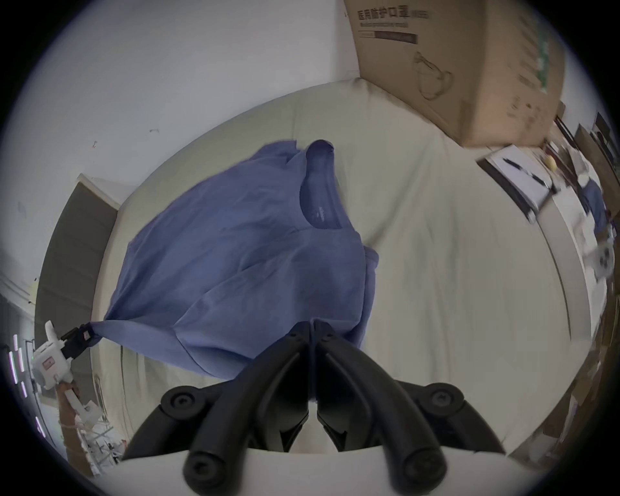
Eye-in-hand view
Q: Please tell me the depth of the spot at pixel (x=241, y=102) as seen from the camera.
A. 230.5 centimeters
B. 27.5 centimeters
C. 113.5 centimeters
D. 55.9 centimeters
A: D. 55.9 centimeters
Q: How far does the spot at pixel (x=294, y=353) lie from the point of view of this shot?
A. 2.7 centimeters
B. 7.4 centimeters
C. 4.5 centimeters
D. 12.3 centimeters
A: B. 7.4 centimeters
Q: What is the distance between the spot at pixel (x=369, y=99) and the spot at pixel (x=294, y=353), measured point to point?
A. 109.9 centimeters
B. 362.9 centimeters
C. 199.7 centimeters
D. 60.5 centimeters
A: D. 60.5 centimeters
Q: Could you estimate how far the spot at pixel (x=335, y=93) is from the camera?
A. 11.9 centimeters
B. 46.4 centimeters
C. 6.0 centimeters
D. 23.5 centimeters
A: B. 46.4 centimeters
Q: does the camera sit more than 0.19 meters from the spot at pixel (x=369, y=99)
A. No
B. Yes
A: B. Yes
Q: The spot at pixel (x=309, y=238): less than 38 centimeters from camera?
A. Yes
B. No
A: A. Yes
